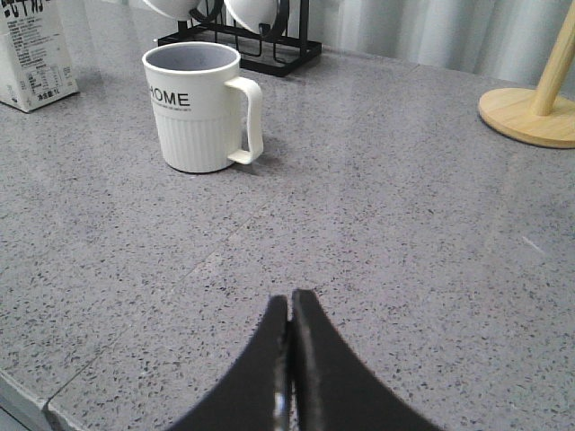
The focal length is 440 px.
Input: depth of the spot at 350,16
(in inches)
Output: 26.6 inches
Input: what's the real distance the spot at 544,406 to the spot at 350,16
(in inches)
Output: 23.5 inches
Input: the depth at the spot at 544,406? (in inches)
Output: 8.9 inches
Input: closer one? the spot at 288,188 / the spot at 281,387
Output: The spot at 281,387
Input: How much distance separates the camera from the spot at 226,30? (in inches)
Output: 29.5 inches
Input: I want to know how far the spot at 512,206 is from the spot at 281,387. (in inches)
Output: 13.6 inches
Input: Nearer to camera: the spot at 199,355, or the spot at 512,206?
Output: The spot at 199,355
